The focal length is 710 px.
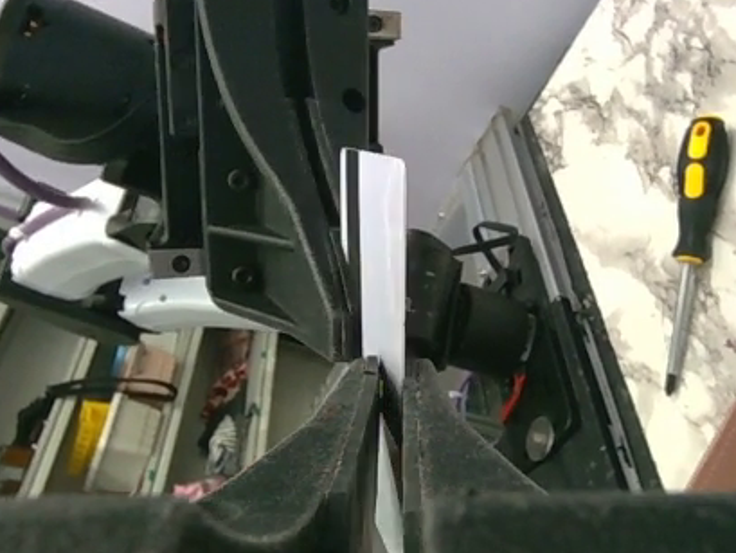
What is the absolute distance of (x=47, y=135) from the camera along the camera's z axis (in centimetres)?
27.8

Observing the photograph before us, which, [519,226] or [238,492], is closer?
[238,492]

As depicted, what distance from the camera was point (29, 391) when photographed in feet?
7.34

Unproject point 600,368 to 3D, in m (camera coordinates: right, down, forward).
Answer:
(0.149, 0.059, 0.442)

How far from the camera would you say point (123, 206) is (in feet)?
1.27

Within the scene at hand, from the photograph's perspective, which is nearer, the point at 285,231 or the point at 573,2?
the point at 285,231

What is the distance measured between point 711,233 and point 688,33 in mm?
159

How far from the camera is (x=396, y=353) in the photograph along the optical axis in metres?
0.14

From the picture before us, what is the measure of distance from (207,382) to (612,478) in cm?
256.1

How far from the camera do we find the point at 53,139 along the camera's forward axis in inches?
11.02

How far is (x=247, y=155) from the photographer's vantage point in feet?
0.72

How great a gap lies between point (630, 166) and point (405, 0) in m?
0.29

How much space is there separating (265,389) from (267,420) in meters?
0.14

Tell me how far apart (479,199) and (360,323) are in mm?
565

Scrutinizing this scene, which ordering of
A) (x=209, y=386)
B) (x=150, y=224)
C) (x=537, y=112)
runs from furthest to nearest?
(x=209, y=386) → (x=537, y=112) → (x=150, y=224)

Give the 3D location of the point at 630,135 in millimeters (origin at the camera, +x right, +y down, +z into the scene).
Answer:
(186, -99, 485)

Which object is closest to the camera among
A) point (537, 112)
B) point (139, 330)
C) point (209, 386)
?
point (139, 330)

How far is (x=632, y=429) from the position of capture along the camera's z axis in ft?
1.30

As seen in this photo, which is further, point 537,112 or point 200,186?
point 537,112

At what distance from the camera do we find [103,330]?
1.840 feet

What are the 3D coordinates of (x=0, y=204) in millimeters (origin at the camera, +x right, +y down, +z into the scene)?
(-386, -76, 772)

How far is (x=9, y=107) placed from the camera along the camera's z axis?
26.6cm

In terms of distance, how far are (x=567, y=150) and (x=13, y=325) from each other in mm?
2288
